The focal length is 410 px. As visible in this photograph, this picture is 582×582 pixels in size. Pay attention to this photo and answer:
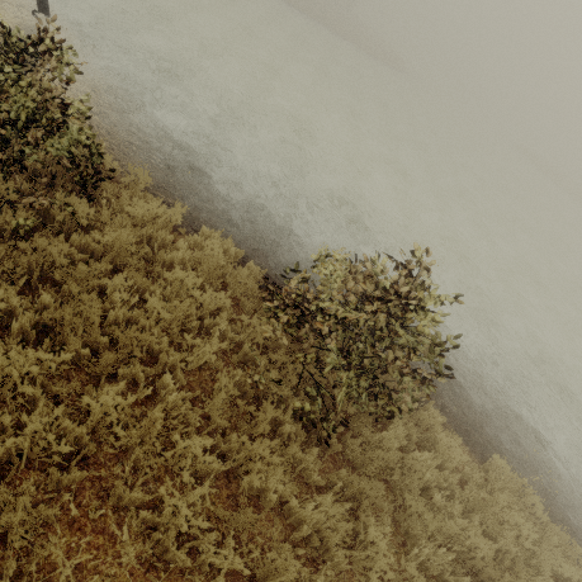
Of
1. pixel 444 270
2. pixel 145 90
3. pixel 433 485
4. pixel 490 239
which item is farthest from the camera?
pixel 490 239

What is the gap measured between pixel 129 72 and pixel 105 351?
929 centimetres

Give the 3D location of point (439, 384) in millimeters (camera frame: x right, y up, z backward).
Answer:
(2958, -1891, -8420)

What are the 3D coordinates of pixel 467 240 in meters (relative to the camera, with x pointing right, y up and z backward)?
(7.19, 2.10, -17.28)

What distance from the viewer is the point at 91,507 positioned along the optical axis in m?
3.76

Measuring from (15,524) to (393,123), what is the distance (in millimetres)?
26913

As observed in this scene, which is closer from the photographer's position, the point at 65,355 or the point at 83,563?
the point at 83,563

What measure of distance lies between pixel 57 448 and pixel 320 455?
3.36 m

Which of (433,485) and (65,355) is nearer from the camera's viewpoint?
(65,355)

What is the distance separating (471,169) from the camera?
2902cm

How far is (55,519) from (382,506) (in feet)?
13.1

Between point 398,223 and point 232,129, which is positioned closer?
point 232,129

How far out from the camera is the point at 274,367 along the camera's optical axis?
19.4 feet

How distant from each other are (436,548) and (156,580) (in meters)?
3.89

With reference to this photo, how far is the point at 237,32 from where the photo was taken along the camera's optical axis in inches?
801

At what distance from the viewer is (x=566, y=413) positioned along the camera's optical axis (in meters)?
10.9

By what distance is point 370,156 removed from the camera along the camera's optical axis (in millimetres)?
18073

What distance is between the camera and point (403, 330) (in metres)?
4.95

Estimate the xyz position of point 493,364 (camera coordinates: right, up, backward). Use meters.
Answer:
(5.00, -1.83, -10.48)

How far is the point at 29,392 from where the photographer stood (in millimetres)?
3680

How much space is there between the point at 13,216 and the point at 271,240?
16.1 feet

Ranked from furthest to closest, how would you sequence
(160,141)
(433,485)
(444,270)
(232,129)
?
1. (444,270)
2. (232,129)
3. (160,141)
4. (433,485)
